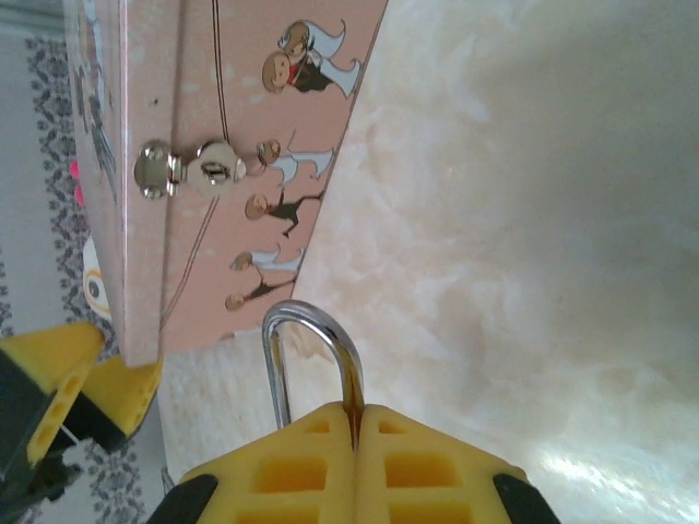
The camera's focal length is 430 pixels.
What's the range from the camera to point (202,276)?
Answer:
around 7.6 inches
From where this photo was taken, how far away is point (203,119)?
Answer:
around 5.7 inches
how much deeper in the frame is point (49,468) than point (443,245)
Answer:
around 3.6 inches
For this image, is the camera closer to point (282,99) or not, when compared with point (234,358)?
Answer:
yes
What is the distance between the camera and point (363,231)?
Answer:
around 7.1 inches
